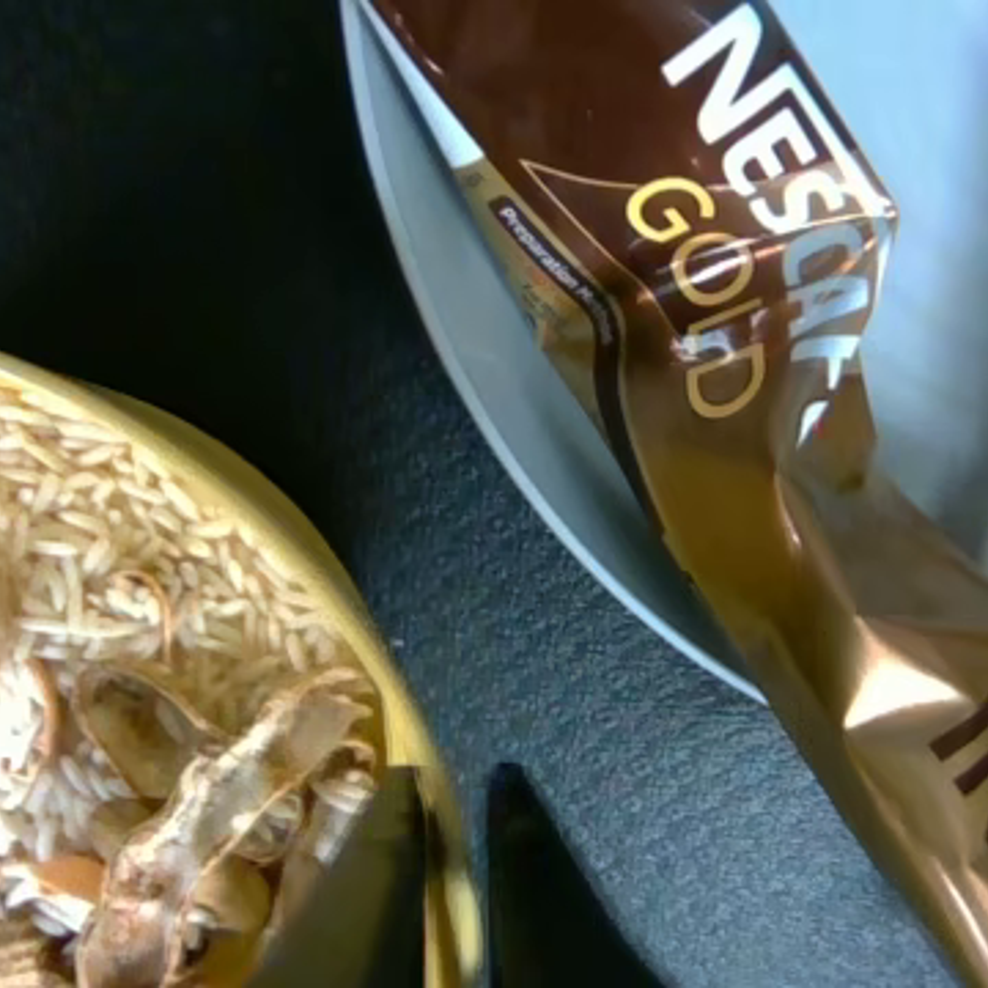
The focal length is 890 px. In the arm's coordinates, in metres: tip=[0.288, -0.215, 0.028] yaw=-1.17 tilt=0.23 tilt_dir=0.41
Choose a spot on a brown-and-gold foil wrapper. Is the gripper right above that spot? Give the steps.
Brown-and-gold foil wrapper: at (684, 209)
Going straight down, the gripper lands at: (456, 679)
Error right in the image ≈ 0.022 m
Error up in the image ≈ 0.062 m
Image right, in the arm's axes = (cos(yaw), sin(yaw)) = (cos(-1.17), sin(-1.17)) = (0.390, -0.921)
Image up, in the arm's axes = (-sin(yaw), cos(yaw)) = (0.921, 0.390)
Move = error right * image right + error up * image up = 0.022 * (0.390, -0.921) + 0.062 * (0.921, 0.390) = (0.066, 0.004) m
Target = tip + move = (0.288, -0.215) + (0.066, 0.004) = (0.354, -0.211) m
Distance to move = sqrt(0.066^2 + 0.004^2) = 0.066 m
Lined up (within 0.02 m)? 0.066 >= 0.02, so no
